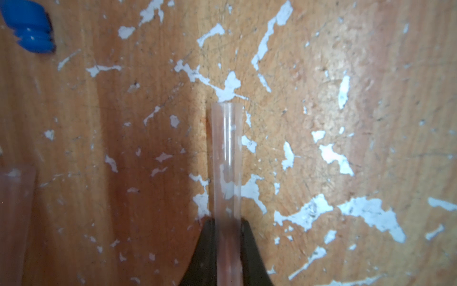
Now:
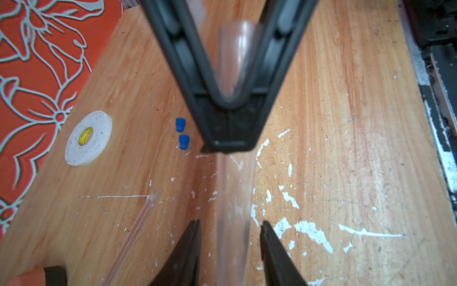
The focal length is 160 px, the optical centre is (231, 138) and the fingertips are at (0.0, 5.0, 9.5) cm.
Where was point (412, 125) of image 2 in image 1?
out of view
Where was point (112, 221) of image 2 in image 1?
out of view
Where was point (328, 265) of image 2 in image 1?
[392, 259]
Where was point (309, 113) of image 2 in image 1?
out of view
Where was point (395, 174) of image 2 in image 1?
out of view
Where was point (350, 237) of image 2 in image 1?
[444, 217]
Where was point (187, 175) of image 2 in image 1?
[82, 121]
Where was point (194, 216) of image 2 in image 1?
[128, 205]
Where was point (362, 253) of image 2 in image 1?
[455, 239]
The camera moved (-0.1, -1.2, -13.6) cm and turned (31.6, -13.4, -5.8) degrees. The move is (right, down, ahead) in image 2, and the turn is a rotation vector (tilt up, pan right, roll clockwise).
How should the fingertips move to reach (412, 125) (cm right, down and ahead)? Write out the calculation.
In image 1: out of view, so can't triangulate
Depth by eye ≈ 17.4 cm
Right of the camera = (x - centre x) · depth / focal length = (412 - 231) · 17.4 / 160 = 19.7 cm
Down from the camera = (y - centre y) · depth / focal length = (125 - 138) · 17.4 / 160 = -1.4 cm
From the fingertips = (right, down, depth) - fingertips = (19.7, -1.4, 17.4) - (0.0, 5.0, 9.5) = (19.7, -6.4, 7.9) cm
Between the fingers? no
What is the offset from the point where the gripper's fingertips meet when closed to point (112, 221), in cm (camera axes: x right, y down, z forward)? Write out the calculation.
In image 1: out of view, so can't triangulate
Depth by eye ≈ 26.0 cm
Right of the camera ≈ -19.3 cm
Down from the camera ≈ 12.6 cm
From the fingertips = (right, down, depth) - fingertips = (-19.3, 12.6, 26.0) - (0.0, 5.0, 9.5) = (-19.3, 7.6, 16.5) cm
Between the fingers? no
